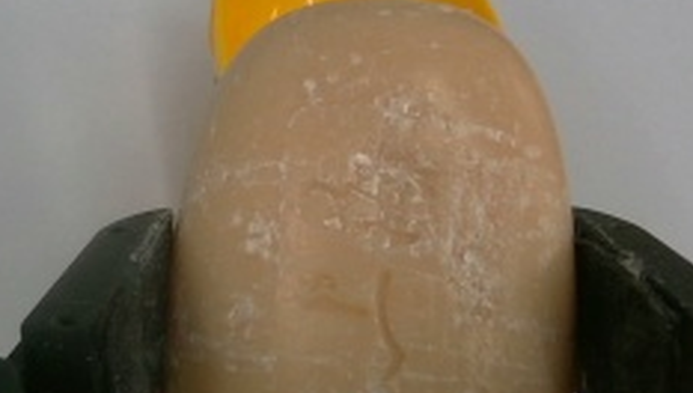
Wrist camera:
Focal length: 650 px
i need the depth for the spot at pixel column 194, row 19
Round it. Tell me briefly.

Estimated at 21 cm.

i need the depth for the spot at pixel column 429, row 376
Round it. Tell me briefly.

Estimated at 7 cm.

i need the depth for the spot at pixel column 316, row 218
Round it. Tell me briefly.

Estimated at 8 cm.

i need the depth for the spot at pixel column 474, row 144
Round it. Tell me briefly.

Estimated at 8 cm.

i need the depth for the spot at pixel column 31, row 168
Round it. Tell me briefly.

Estimated at 18 cm.

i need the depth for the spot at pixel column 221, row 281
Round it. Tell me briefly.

Estimated at 8 cm.

